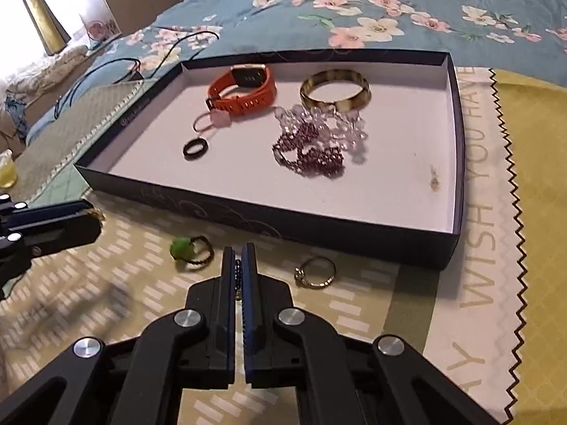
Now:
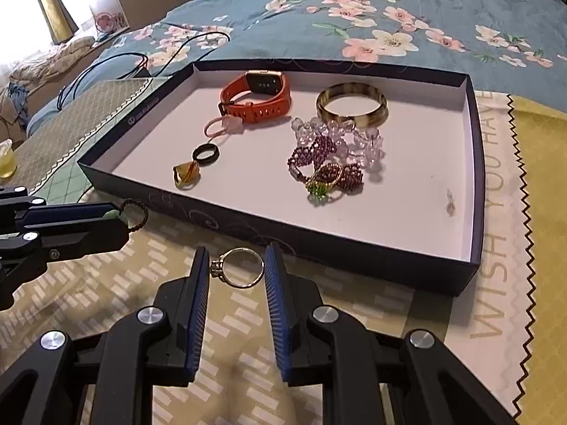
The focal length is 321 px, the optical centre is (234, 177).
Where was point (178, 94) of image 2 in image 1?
[168, 93]
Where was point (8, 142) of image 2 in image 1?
[7, 153]
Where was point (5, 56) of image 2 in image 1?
[1, 70]
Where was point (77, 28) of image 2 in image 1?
[69, 38]
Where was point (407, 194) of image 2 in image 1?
[390, 171]
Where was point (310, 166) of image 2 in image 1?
[294, 151]
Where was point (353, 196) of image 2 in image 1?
[335, 178]
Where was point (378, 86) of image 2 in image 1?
[359, 70]
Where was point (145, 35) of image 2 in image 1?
[137, 40]
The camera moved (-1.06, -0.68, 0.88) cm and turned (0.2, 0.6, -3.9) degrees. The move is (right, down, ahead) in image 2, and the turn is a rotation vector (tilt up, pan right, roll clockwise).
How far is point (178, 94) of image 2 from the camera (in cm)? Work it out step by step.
Same point in image 1: (168, 93)
Lens distortion: small
Without the rotation = (168, 93) rotated by (-0.2, -0.6, 3.9) degrees = (170, 90)
Shift in x = 170 - 178 = -8 px, too small to triangulate
Estimated depth ≈ 35.0 cm
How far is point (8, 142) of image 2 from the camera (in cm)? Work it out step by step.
Same point in image 1: (7, 153)
Lens distortion: too large to triangulate
Estimated depth ≈ 36.0 cm
